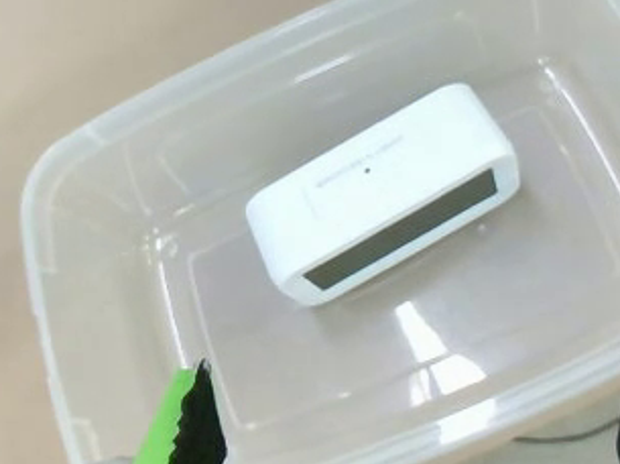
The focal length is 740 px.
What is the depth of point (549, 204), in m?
0.41
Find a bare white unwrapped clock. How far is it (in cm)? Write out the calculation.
Position in the image: (381, 192)
Opposite edges: (264, 263), (501, 128)
Apparent size = √((501 − 264)² + (263 − 128)²) = 273 px
Physical size ≈ 13.3 cm
Depth = focal length × physical size / apparent size = 740 × 13.3 / 273 = 36.1 cm
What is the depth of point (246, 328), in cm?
41.8
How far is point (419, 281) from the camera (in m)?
0.41
